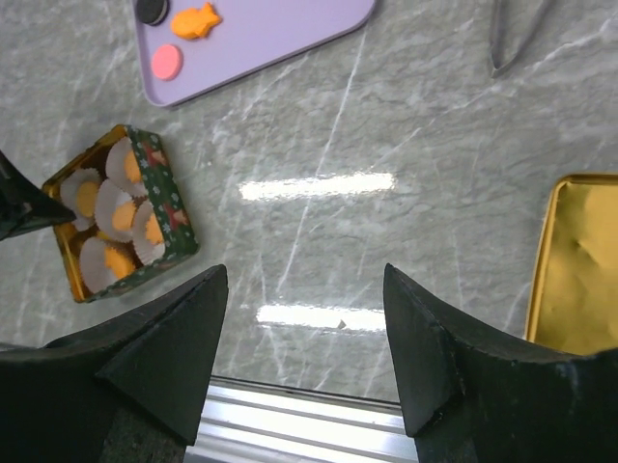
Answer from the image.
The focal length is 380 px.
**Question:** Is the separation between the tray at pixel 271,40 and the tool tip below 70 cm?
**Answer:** Yes.

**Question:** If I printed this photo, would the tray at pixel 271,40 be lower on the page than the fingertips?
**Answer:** No.

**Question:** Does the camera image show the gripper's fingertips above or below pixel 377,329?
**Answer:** Above.

